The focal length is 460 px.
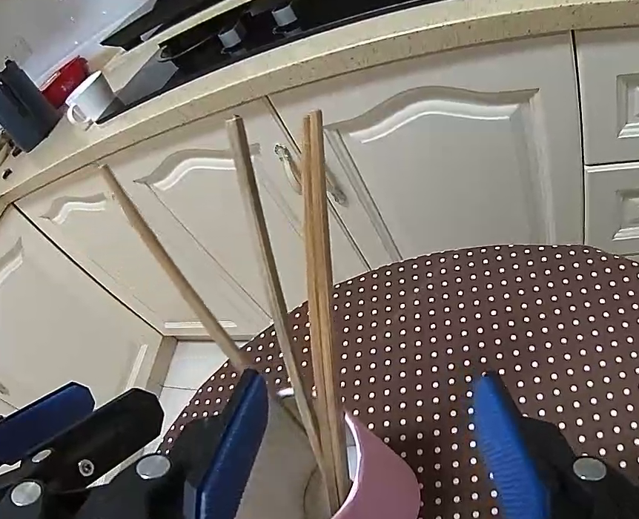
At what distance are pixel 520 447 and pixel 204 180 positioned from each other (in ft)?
2.370

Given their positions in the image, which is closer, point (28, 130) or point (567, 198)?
point (567, 198)

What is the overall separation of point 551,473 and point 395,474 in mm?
161

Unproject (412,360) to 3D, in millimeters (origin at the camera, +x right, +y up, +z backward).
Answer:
(66, -72, -316)

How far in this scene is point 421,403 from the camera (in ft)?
0.962

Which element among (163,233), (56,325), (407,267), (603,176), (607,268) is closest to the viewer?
(607,268)

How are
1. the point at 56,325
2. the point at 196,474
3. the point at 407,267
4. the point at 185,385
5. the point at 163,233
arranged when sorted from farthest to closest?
the point at 185,385 > the point at 56,325 > the point at 163,233 > the point at 407,267 > the point at 196,474

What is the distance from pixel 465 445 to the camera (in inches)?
10.25

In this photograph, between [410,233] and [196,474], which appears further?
[410,233]

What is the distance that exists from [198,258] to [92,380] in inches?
20.19

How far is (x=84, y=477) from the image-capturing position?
106 mm

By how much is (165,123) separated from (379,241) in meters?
0.404

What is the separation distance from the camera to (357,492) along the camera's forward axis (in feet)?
0.572

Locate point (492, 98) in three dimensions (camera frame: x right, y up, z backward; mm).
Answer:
(207, 197, -503)

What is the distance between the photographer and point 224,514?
0.263 feet

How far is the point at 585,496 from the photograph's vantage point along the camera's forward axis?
0.214 feet

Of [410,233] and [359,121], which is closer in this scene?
[359,121]

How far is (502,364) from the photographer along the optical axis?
0.282 meters

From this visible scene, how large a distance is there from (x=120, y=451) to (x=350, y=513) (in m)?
0.104

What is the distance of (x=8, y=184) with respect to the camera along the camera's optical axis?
91.3 centimetres

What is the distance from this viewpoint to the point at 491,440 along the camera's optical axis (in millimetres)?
100

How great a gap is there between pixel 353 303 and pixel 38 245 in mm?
974

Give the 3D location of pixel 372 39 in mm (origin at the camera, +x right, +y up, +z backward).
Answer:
(55, 249, -473)
